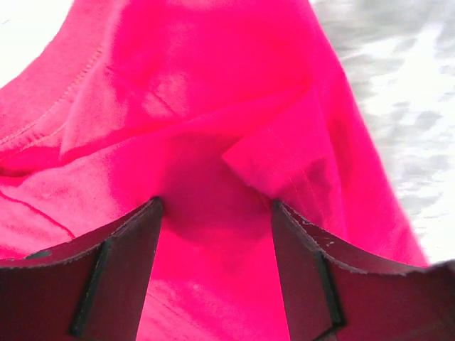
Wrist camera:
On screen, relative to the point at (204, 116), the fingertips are lower.
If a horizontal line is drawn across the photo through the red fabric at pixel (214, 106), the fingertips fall below it.
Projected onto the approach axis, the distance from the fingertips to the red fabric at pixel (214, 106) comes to 2.5 centimetres.
